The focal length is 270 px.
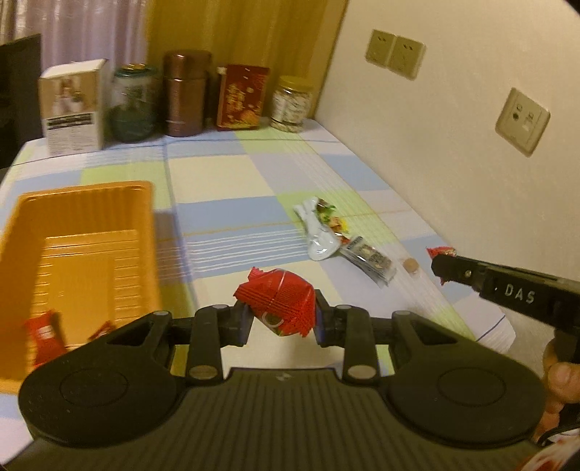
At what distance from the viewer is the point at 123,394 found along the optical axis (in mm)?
46

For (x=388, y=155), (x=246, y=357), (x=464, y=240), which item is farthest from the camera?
(x=388, y=155)

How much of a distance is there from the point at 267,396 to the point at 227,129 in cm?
64.8

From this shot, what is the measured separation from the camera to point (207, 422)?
4.3cm

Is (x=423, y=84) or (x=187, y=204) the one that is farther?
(x=423, y=84)

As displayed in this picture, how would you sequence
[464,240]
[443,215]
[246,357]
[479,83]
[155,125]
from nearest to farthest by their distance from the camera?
[246,357] < [479,83] < [464,240] < [443,215] < [155,125]

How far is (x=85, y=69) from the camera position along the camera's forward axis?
0.343 meters

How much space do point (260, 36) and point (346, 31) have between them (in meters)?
0.250

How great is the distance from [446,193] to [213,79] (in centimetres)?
58.3

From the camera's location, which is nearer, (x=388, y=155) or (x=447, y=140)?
(x=447, y=140)

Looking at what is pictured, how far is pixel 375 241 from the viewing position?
0.436 meters

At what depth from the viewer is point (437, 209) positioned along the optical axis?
493 mm

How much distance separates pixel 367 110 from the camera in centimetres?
61.6

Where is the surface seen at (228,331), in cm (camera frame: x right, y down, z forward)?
(-2.0, 3.9, 9.8)

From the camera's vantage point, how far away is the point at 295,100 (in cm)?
63.4

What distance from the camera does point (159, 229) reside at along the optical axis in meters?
0.360

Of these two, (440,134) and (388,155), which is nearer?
(440,134)

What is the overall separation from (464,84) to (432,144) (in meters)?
0.148

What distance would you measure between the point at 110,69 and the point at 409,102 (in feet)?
2.165

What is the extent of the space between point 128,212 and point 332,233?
0.288m

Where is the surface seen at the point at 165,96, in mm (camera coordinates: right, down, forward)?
(-258, -293, 509)

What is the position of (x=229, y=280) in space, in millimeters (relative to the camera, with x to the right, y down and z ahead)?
(-64, 62, 326)

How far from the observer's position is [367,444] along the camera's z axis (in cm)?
3.8
